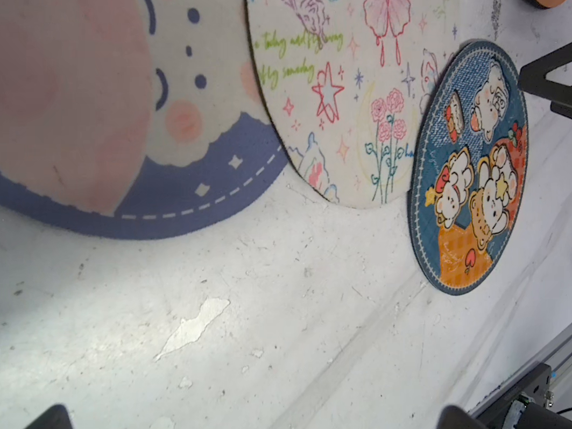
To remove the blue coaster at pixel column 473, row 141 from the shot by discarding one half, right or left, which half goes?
right
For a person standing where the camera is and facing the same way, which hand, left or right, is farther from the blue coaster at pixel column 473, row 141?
left
